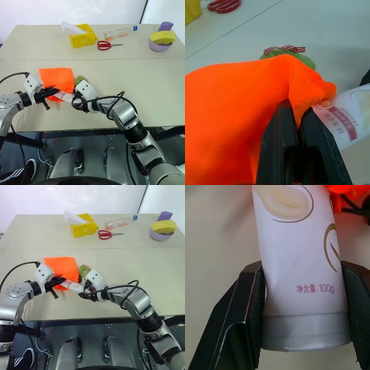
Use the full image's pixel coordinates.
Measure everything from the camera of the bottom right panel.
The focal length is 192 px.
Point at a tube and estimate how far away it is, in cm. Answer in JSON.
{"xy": [294, 262], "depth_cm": 8.1}
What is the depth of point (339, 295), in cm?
7.9
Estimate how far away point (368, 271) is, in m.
0.078
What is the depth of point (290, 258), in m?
0.082
